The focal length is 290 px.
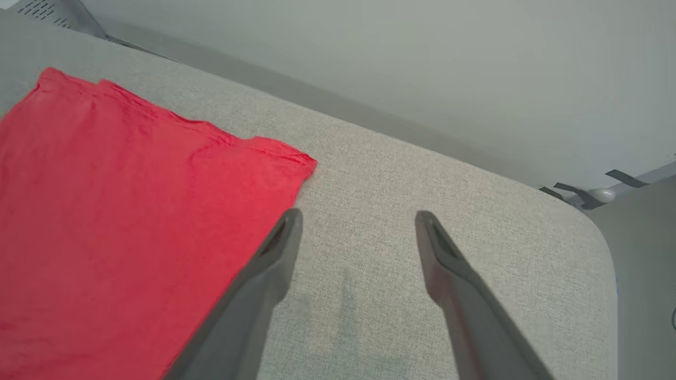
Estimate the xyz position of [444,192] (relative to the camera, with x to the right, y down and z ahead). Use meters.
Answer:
(0.125, 0.003, 0.331)

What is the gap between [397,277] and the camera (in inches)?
10.96

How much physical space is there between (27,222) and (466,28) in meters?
0.507

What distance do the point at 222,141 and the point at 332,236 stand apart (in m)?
0.158

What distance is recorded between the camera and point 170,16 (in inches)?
21.52

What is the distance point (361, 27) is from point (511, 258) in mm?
356

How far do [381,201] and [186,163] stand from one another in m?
0.207

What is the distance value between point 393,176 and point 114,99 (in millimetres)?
327

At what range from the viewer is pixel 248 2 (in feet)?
1.447

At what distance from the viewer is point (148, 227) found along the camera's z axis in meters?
0.267

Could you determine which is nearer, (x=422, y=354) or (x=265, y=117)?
(x=422, y=354)

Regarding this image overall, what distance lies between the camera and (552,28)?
0.985 feet

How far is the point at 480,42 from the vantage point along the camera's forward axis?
1.147ft

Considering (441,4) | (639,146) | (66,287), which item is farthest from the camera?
(639,146)

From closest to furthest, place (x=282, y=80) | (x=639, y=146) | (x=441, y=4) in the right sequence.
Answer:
1. (x=441, y=4)
2. (x=639, y=146)
3. (x=282, y=80)

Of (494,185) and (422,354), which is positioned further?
(494,185)

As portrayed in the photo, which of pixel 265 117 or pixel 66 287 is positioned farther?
pixel 265 117

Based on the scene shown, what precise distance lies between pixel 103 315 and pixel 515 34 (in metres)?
0.504

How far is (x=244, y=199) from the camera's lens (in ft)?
0.940

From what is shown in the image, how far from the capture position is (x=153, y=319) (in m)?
0.239

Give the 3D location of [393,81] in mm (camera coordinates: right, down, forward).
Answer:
(90, -177, 462)

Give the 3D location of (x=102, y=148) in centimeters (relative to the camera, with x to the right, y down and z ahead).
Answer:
(-23.9, -4.2, 29.1)

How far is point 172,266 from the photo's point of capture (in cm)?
25.7
